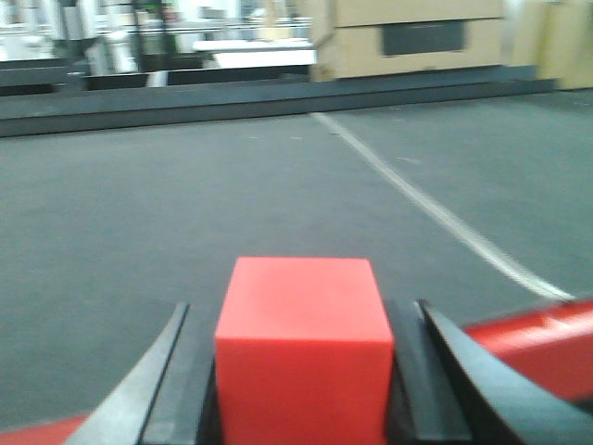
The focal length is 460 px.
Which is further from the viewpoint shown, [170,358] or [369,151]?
[369,151]

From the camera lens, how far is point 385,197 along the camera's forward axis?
2.488 ft

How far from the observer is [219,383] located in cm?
9.1

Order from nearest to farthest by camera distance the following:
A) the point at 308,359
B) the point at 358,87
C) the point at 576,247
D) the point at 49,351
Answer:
1. the point at 308,359
2. the point at 49,351
3. the point at 576,247
4. the point at 358,87

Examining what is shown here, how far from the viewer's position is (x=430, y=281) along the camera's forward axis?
523mm

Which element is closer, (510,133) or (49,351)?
(49,351)

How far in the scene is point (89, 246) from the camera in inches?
24.94

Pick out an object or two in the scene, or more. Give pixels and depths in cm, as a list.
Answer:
- dark mat [185, 203]: 75.6 cm
- magnetic block [302, 343]: 8.8 cm

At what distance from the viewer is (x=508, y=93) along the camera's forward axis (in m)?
1.464

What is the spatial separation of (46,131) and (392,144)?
2.929ft

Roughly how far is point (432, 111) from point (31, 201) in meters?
1.030

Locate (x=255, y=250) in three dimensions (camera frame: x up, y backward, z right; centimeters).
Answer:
(-5.8, -60.2, -5.4)

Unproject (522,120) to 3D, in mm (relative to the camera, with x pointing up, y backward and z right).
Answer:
(224, -1186, 581)

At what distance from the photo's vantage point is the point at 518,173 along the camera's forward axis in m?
0.830

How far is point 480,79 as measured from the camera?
1469mm

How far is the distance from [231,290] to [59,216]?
0.721 meters

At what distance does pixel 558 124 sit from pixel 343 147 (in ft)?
1.771

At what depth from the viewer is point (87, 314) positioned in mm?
488
